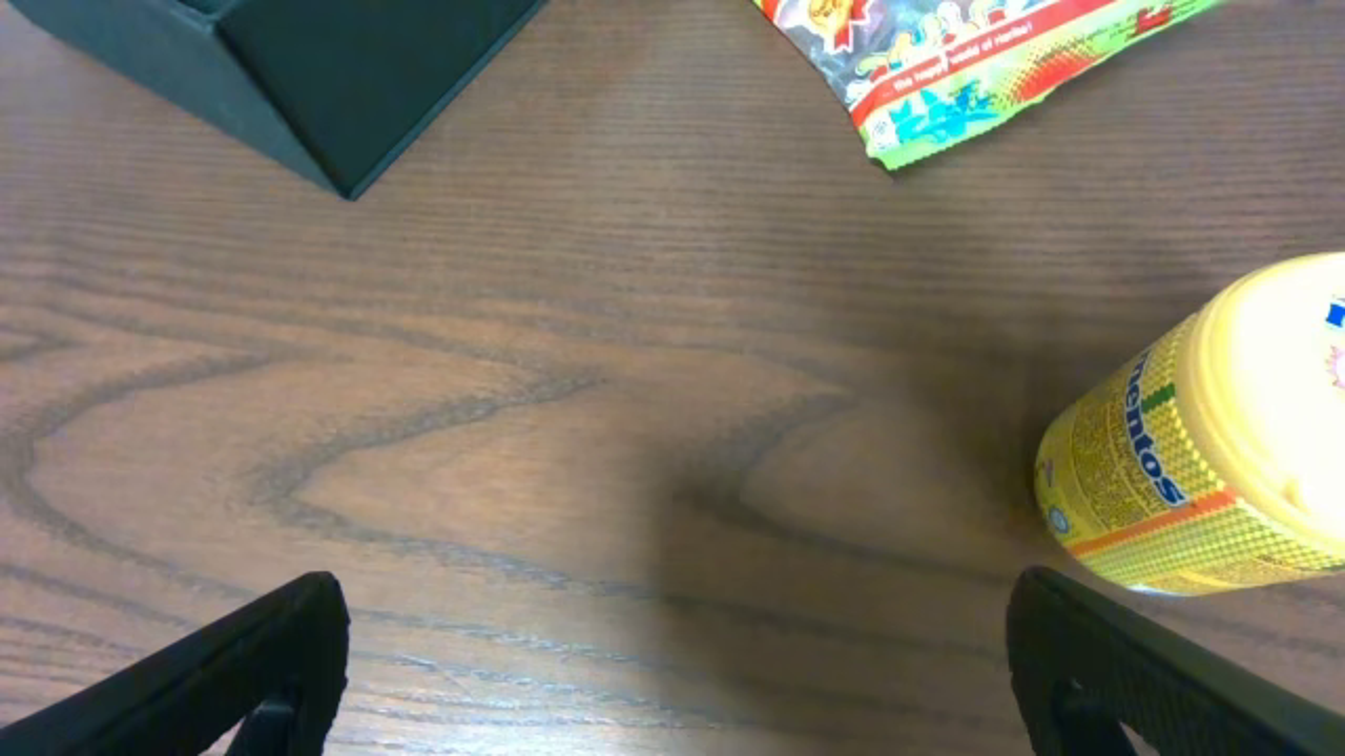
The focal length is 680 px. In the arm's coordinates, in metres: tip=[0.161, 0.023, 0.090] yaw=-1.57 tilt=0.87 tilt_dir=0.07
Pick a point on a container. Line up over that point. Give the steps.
Container: at (1192, 458)
Where the gripper would land: (693, 658)
Gap right in the image ≈ 0.099 m
Gap up in the image ≈ 0.033 m
Image right, in the arm's axes = (cos(yaw), sin(yaw)) = (cos(-1.57), sin(-1.57)) = (0.001, -1.000)
Image up, in the arm's axes = (-sin(yaw), cos(yaw)) = (1.000, 0.001)
Move = gap right × image right + gap up × image up = 0.099 × (0.001, -1.000) + 0.033 × (1.000, 0.001) = (0.033, -0.099) m
New position = tip + move = (0.161, 0.023) + (0.033, -0.099) = (0.194, -0.076) m
Distance to move = √(0.033² + (-0.099)²) = 0.104 m
Lined up before moving (within 0.02 m)? 0.104 ≥ 0.02, so no
